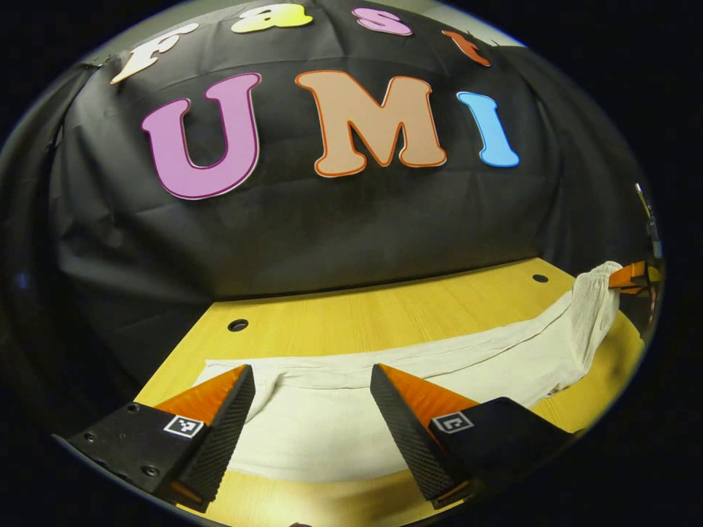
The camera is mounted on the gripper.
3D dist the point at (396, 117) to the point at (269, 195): 14 in
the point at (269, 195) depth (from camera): 18 in
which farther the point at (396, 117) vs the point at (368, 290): the point at (368, 290)
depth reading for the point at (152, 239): 17 in
